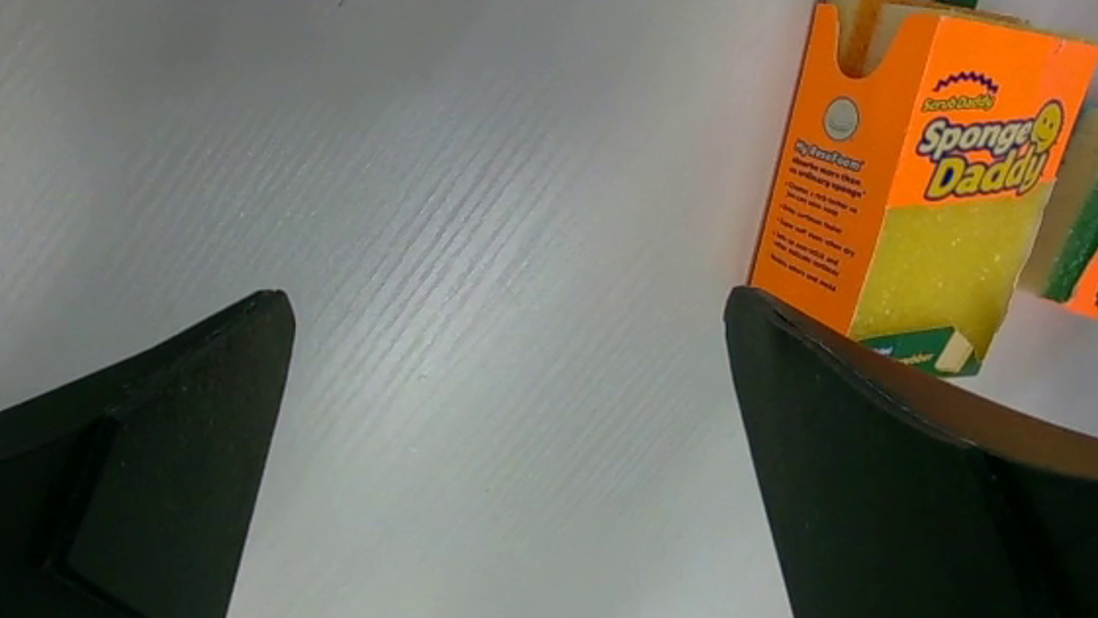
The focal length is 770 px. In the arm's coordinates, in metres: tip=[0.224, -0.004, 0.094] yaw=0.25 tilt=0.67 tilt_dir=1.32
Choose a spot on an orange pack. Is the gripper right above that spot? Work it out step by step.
Orange pack: at (915, 175)
Where the gripper would land: (409, 200)
Error right in the image ≈ 0.139 m
Error up in the image ≈ 0.006 m
Image right, in the arm's axes = (cos(yaw), sin(yaw)) = (cos(0.25), sin(0.25)) = (0.969, 0.247)
Image up, in the arm's axes = (-sin(yaw), cos(yaw)) = (-0.247, 0.969)
Move = error right · image right + error up · image up = 0.139 · (0.969, 0.247) + 0.006 · (-0.247, 0.969) = (0.133, 0.040) m
New position = tip + move = (0.224, -0.004) + (0.133, 0.040) = (0.357, 0.036) m
Length of the move = √(0.133² + 0.040²) = 0.139 m
Lined up (within 0.02 m)? 0.139 ≥ 0.02, so no
